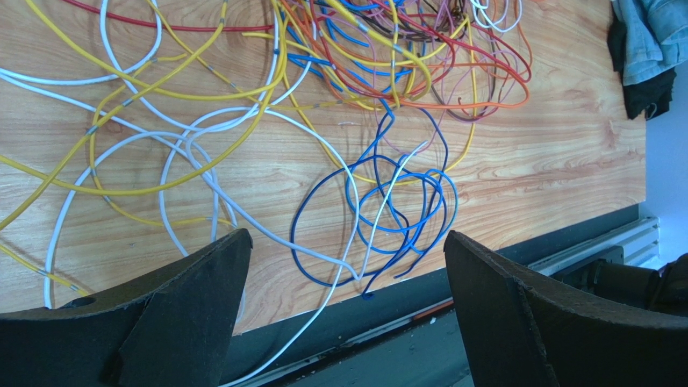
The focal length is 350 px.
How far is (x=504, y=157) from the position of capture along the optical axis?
1.121ft

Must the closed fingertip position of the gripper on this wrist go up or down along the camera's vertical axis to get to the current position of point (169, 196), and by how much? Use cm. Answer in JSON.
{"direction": "up", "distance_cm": 1.9}

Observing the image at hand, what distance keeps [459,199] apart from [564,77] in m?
0.241

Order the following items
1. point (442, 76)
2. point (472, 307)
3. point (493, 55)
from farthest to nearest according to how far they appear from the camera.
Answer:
point (493, 55) > point (442, 76) > point (472, 307)

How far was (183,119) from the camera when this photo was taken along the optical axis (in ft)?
0.573

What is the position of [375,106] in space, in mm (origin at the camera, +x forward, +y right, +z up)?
(244, 19, 63)

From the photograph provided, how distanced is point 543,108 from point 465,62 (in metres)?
0.144

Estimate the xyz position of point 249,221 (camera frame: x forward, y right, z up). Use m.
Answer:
(0.195, -0.056, -0.014)

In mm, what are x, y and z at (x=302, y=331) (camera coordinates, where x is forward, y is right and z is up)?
(223, -30, -86)

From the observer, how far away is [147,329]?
0.074m

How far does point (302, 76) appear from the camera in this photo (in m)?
0.206

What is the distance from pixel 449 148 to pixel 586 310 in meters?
0.237

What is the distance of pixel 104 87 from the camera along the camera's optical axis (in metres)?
0.155

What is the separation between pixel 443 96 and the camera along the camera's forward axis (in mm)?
287

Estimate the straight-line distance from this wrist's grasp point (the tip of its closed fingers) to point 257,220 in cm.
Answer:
7.1

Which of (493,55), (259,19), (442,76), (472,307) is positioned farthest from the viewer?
(493,55)

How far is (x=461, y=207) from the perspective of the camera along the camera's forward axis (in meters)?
0.305

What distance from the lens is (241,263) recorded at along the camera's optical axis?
0.452 ft

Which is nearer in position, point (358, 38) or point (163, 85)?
point (163, 85)

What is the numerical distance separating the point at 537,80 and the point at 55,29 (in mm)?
404

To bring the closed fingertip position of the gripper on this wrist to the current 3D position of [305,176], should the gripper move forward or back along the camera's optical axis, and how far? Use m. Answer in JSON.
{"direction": "forward", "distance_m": 0.066}

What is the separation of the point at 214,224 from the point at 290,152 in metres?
0.060

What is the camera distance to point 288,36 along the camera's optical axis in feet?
0.673

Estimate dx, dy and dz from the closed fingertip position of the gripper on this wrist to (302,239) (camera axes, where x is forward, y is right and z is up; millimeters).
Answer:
(66, -28, -7)

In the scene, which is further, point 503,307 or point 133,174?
point 133,174

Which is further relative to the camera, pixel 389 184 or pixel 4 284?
pixel 389 184

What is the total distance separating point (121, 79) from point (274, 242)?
0.111 metres
